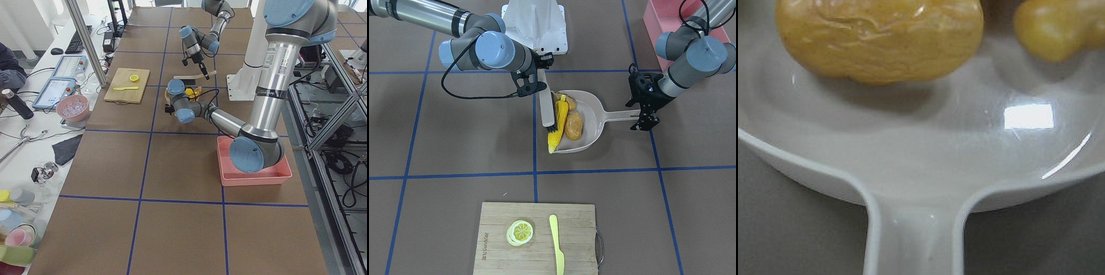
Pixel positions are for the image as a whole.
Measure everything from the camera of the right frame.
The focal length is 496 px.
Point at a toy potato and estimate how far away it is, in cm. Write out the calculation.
Position in the image: (879, 8)
Opposite edges: (775, 11), (982, 11)
Size in pixels = 982 - 775 = 207 px
Real size: about 8.6 cm
Distance = focal length * real size / size in pixels = 496 * 8.6 / 207 = 20.6 cm
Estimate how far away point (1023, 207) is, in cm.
22.8
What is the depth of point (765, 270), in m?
0.220
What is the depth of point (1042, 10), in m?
0.226
